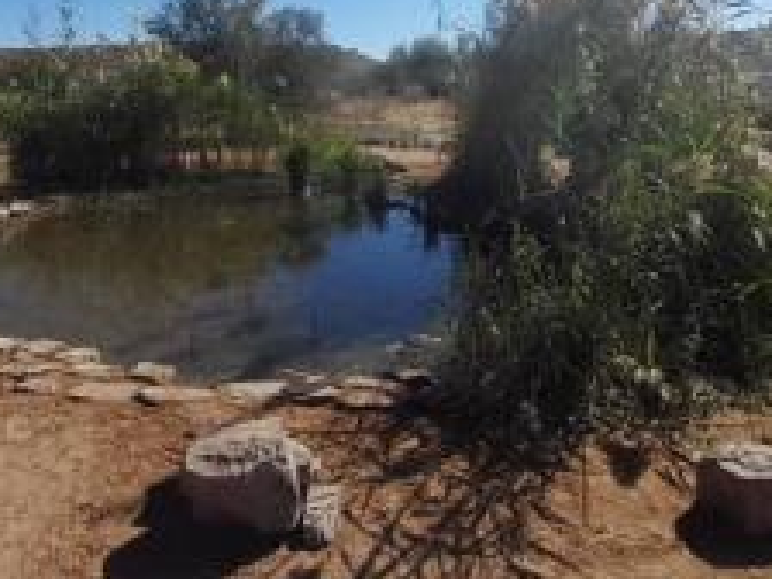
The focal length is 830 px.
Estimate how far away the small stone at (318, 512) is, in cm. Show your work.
Opposite edges: (330, 483), (314, 547)
Physical span ≈ 21.0 cm
Span in the image = sqrt((330 - 314)^2 + (547 - 483)^2) = 66 px
Distance = focal length * physical span / span in the image = 830 * 21.0 / 66 = 264.1 cm
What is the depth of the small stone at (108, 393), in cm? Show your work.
Opposite edges: (67, 392), (139, 392)
Physical span ≈ 32.5 cm
Span in the image = 139 - 67 = 72 px
Distance = focal length * physical span / span in the image = 830 * 32.5 / 72 = 374.7 cm
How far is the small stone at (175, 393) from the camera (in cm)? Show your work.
Opposite edges: (136, 394), (213, 394)
Physical span ≈ 34.3 cm
Span in the image = 213 - 136 = 77 px
Distance = focal length * physical span / span in the image = 830 * 34.3 / 77 = 369.7 cm
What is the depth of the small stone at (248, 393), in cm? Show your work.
Opposite edges: (218, 390), (285, 390)
Physical span ≈ 30.2 cm
Span in the image = 285 - 218 = 67 px
Distance = focal length * physical span / span in the image = 830 * 30.2 / 67 = 374.1 cm
